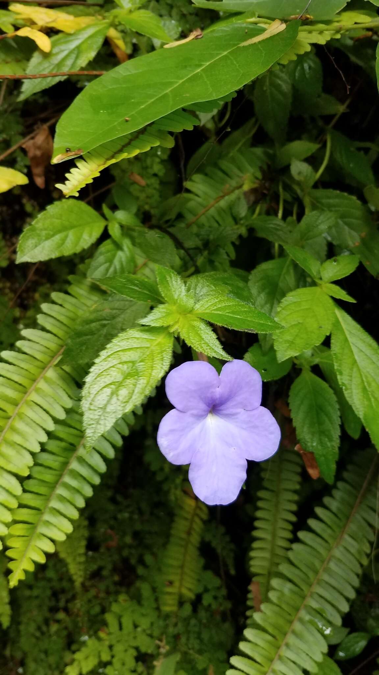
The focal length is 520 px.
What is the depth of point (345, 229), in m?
0.274
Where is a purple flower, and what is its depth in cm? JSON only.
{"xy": [217, 426], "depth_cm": 17.8}
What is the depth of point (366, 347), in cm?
21.0
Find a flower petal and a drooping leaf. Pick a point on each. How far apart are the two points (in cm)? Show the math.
Flower petal: pixel (216, 464), depth ≈ 17.1 cm
Drooping leaf: pixel (172, 88), depth ≈ 19.1 cm
Difference in the image plane ≈ 13.4 cm
Depth difference = 19.1 - 17.1 = 2.0 cm
Total distance = sqrt(difference in the image plane^2 + depth difference^2) = sqrt(13.4^2 + 2.0^2) = 13.5 cm
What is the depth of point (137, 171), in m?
0.278
